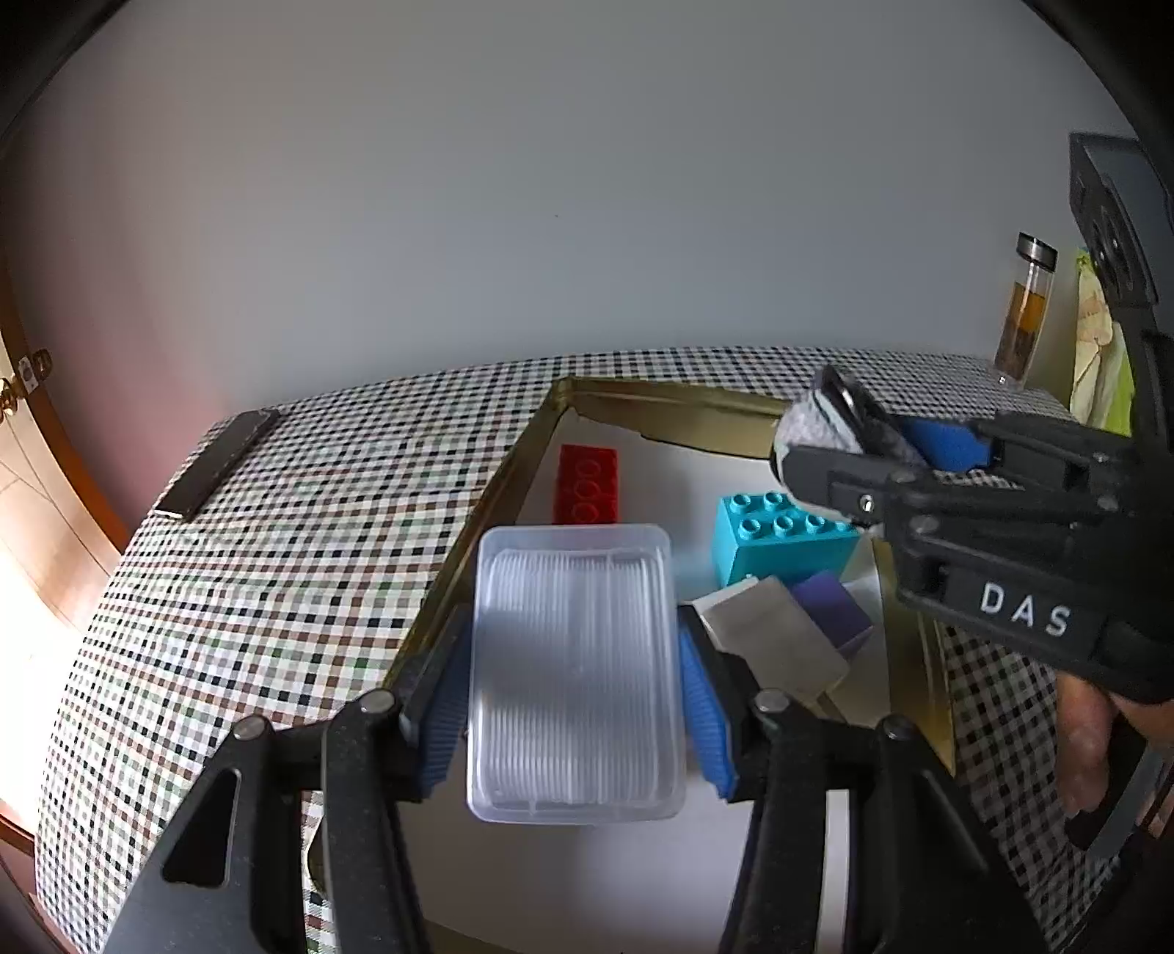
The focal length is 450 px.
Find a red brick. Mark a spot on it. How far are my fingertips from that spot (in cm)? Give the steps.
Where the fingertips would meet: pixel (573, 617), depth ≈ 13.1 cm
Red brick: pixel (585, 485), depth ≈ 22.2 cm
Ahead = object depth − fingertip depth = 22.2 − 13.1 = 9.1 cm
Right of the fingertips ≈ 0.6 cm
Down from the fingertips ≈ -4.2 cm
Distance = √(ahead² + right² + down²) = √(9.1² + 0.6² + (-4.2)²) = 10.0 cm
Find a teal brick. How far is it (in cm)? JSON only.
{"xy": [782, 536], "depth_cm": 17.2}
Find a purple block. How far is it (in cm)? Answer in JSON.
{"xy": [833, 610], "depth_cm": 16.3}
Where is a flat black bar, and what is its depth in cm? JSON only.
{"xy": [217, 463], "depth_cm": 32.0}
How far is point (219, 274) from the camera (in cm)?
32.0
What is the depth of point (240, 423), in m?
0.37
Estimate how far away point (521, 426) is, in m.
0.33
